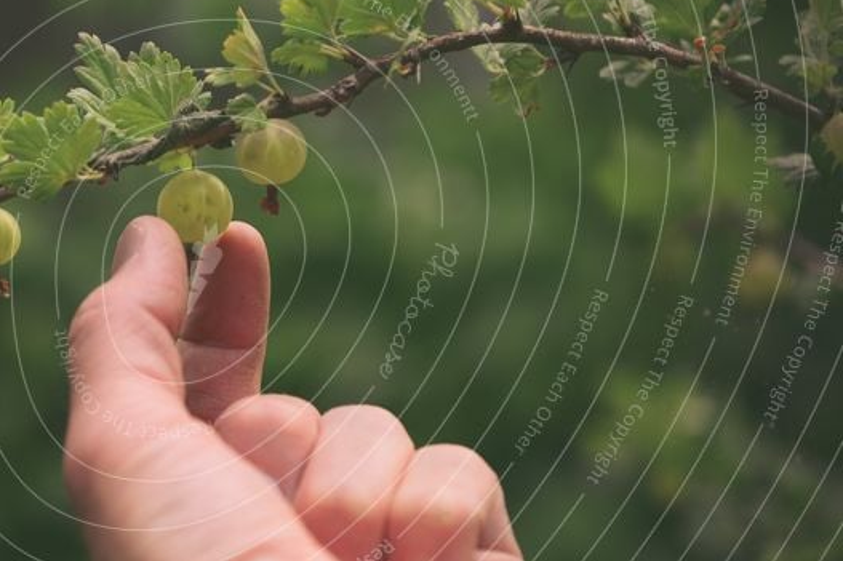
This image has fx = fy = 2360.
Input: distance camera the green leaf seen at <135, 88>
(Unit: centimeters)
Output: Approximately 46.2 cm
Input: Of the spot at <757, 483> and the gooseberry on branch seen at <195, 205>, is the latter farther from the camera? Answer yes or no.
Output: No
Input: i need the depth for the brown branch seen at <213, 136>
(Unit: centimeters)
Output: Approximately 47.3 cm
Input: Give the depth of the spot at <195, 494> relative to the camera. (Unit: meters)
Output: Approximately 0.519 m
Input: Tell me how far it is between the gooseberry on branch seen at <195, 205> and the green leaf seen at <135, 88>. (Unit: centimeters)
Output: Approximately 3.3 cm
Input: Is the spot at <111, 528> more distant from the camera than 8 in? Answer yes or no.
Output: Yes
